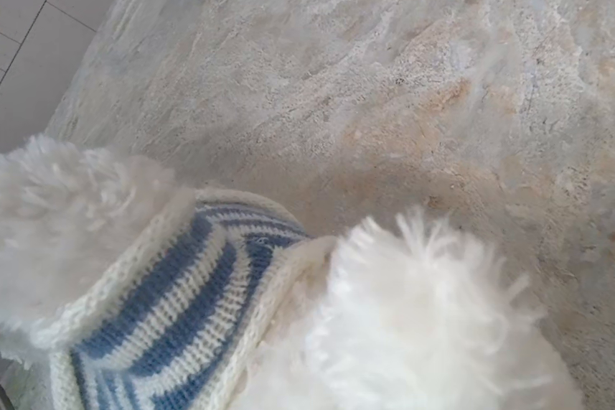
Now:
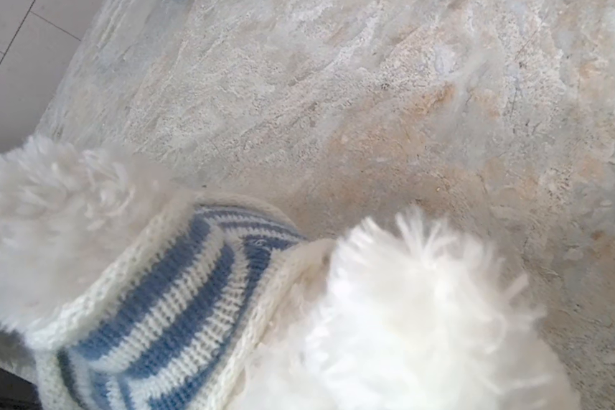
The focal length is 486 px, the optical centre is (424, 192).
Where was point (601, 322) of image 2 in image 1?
out of view
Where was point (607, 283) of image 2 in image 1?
out of view
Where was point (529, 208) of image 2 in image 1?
[546, 208]
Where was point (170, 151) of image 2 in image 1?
[183, 143]
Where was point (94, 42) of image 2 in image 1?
[109, 33]
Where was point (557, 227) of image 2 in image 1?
[574, 228]
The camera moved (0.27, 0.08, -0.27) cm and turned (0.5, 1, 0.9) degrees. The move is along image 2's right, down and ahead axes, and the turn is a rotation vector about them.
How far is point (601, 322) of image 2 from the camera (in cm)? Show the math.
Match in image 1: out of view, so can't triangulate
Depth by eye ~ 19.6 cm
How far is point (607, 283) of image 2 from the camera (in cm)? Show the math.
Match in image 1: out of view, so can't triangulate
Depth by eye ~ 20.0 cm
